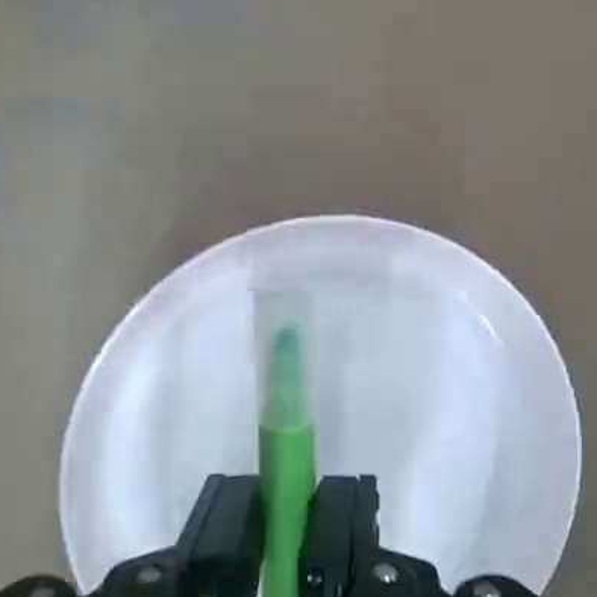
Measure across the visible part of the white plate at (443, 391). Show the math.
Real size ≈ 17.6 cm
Opposite edges: (76, 403), (575, 404)
Size in the image = √((575 − 76)² + (404 − 403)²) = 499 px
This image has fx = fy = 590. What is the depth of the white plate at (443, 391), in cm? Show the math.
Distance from the camera = focal length × real size ÷ size in the image = 590 × 17.6 ÷ 499 = 20.8 cm
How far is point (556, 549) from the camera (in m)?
0.22
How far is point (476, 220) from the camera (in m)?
0.22
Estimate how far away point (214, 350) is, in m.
0.20
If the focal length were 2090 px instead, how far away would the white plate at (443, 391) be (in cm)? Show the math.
Distance from the camera = focal length × real size ÷ size in the image = 2090 × 17.6 ÷ 499 = 73.7 cm
